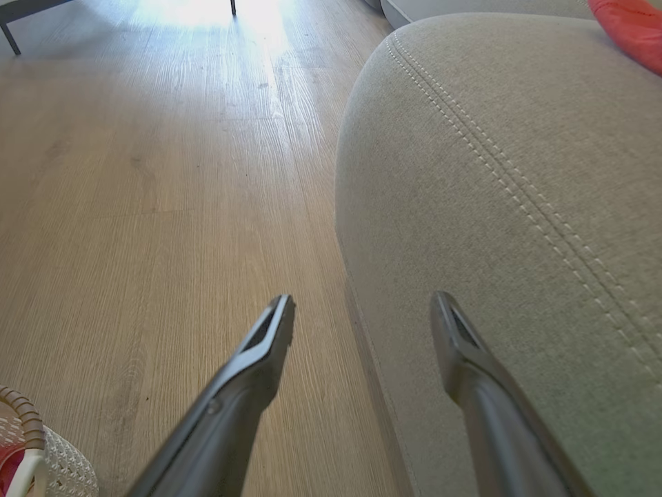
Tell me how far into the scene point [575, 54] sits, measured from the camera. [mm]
about 192 mm
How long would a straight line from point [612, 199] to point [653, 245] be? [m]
about 0.023 m
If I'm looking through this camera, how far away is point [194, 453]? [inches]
about 2.5 in
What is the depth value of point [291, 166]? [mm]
about 696 mm
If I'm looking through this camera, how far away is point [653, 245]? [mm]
about 104 mm
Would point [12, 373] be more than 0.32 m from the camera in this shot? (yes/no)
yes
